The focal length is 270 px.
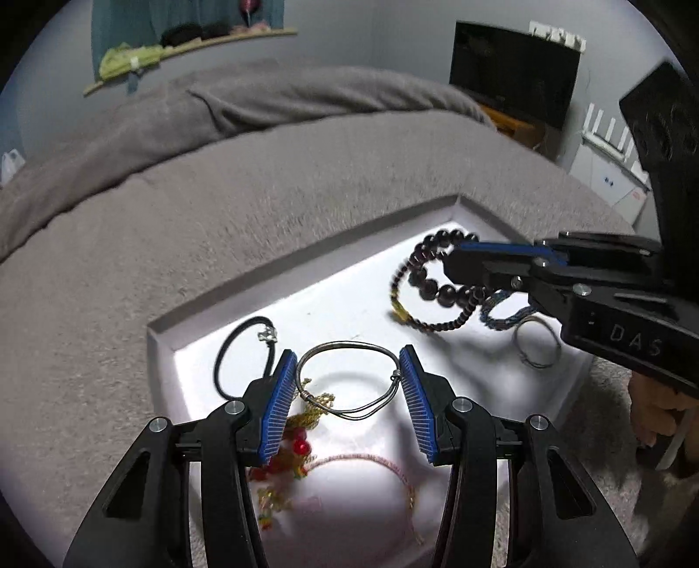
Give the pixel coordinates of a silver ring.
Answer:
(538, 348)

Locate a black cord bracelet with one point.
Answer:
(243, 350)

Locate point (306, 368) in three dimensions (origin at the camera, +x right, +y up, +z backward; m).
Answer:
(-0.027, -0.050, -0.163)

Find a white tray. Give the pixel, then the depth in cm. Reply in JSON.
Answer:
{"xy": [184, 345], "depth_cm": 16.2}

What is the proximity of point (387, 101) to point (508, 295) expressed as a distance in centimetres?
56.3

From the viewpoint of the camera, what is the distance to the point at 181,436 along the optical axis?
2.55 inches

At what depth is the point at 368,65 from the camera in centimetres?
176.1

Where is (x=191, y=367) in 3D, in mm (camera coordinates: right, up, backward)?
(-108, -54, -156)

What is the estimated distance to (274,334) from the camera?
0.577 feet

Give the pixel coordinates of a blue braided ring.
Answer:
(503, 313)

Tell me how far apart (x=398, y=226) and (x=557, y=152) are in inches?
54.63

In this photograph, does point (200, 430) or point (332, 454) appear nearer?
point (200, 430)

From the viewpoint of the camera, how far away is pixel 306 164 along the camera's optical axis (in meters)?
0.34

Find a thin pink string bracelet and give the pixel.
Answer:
[376,460]

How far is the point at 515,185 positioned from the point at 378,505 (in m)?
0.43

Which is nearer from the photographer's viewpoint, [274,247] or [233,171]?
[274,247]

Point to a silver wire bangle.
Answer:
(345, 345)

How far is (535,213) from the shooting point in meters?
0.29

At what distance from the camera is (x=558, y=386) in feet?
0.48

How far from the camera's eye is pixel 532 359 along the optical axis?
163mm

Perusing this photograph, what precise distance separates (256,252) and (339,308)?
0.314ft

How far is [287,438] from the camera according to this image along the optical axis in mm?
131

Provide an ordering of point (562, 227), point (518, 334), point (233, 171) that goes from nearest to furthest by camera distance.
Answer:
point (518, 334) < point (562, 227) < point (233, 171)
